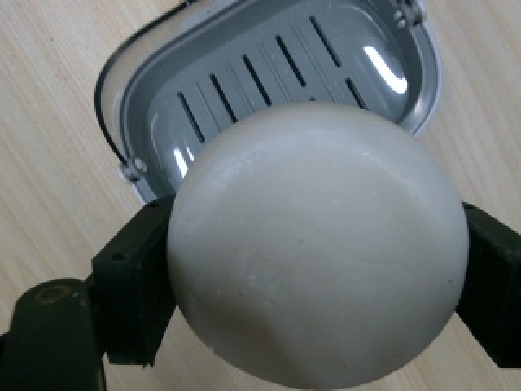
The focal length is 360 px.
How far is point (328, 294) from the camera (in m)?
0.070
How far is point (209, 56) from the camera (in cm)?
16.6
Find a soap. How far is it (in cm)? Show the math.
Position in the image: (319, 238)
Endpoints: (168, 246), (468, 246)
Size in the image = 468 − 168 = 300 px
Actual size ≈ 6.2 cm
Distance = focal length × actual size / size in the image = 360 × 6.2 / 300 = 7.4 cm
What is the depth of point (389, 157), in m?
0.066
